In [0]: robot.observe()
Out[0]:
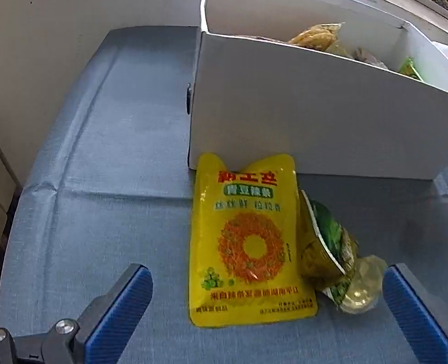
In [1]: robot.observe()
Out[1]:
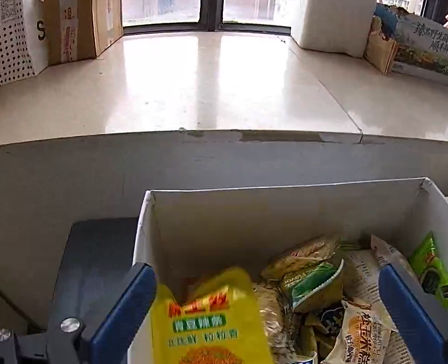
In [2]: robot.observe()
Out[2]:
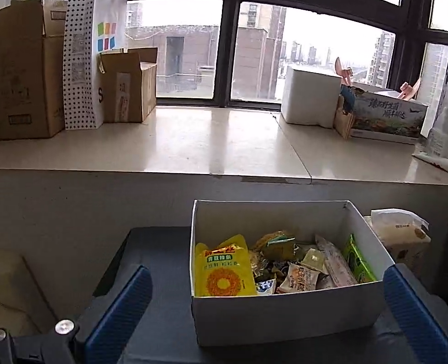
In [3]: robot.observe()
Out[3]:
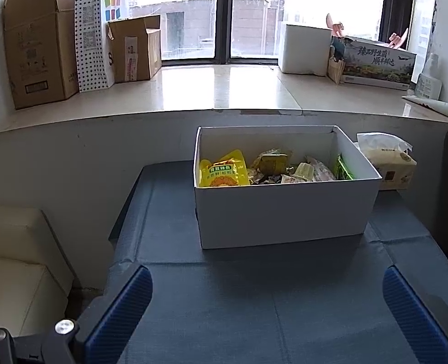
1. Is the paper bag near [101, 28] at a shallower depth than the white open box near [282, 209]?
nope
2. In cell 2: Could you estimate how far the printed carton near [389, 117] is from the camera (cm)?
78.6
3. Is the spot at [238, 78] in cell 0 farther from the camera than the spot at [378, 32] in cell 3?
nope
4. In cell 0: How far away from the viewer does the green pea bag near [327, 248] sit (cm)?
16.4
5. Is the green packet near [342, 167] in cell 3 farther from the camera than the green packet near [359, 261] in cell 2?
yep
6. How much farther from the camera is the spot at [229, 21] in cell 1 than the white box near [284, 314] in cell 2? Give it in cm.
38.7
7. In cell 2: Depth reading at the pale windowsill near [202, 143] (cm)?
68.0
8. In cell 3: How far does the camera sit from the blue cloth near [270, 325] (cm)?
32.6
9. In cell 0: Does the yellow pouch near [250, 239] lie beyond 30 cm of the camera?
nope
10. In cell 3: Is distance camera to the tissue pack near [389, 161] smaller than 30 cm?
nope
